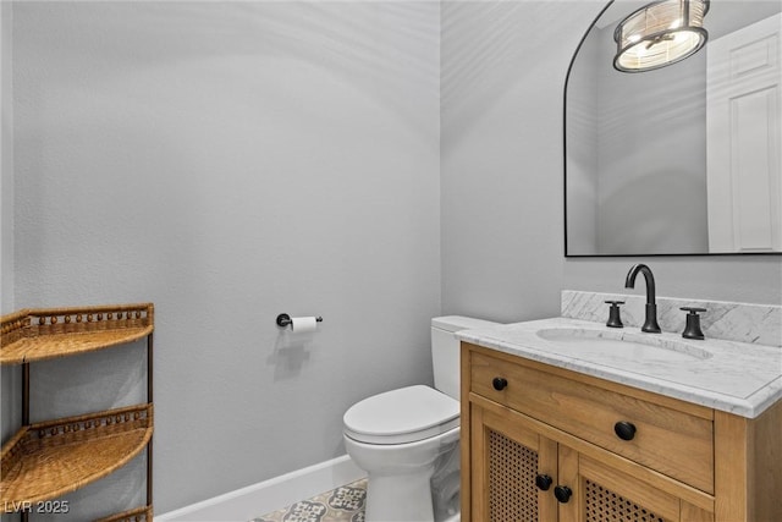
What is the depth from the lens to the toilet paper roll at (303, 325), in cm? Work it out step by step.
Edge pixels: (291, 324), (318, 323)
Actual span across the view ≈ 11.8 cm
Apparent span = sqrt((318 - 291)^2 + (324 - 323)^2) = 27 px
Focal length ≈ 380 px
Depth = focal length * actual span / apparent span = 380 * 11.8 / 27 = 166.1 cm
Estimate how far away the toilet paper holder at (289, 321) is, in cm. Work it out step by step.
Edge pixels: (275, 318), (322, 321)
Actual span across the view ≈ 20.5 cm
Apparent span = sqrt((322 - 275)^2 + (321 - 318)^2) = 47 px
Depth = focal length * actual span / apparent span = 380 * 20.5 / 47 = 165.7 cm
